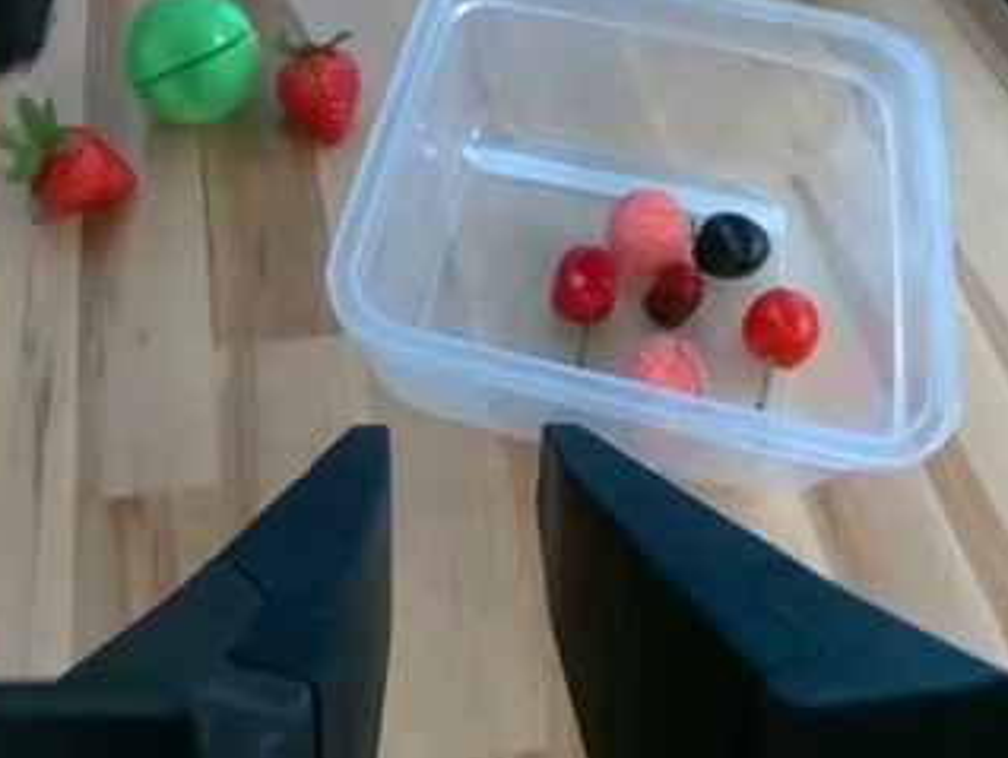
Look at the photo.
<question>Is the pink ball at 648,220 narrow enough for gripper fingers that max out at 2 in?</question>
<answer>yes</answer>
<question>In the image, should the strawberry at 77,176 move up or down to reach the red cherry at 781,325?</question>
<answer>down</answer>
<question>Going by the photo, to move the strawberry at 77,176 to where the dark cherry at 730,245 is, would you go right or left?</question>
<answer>right</answer>
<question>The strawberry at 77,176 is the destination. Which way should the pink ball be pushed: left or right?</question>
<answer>left</answer>
